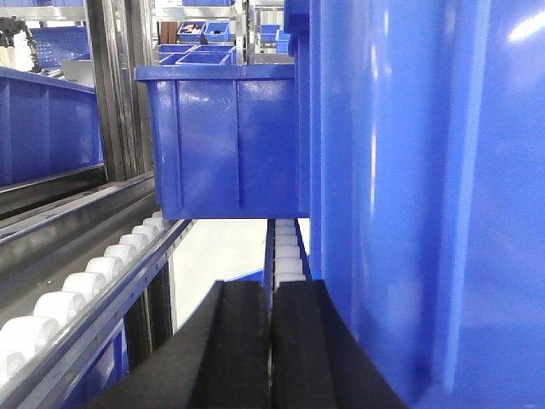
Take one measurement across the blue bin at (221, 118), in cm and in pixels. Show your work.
Real size ≈ 18.2 cm
Edge pixels: (221, 66), (222, 217)
Apparent size = √((222 − 221)² + (217 − 66)²) = 151 px
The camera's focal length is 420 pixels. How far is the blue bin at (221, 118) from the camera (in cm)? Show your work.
Depth = focal length × real size ÷ apparent size = 420 × 18.2 ÷ 151 = 50.6 cm
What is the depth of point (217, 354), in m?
0.083
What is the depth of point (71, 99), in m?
0.854
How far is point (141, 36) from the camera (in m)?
0.878
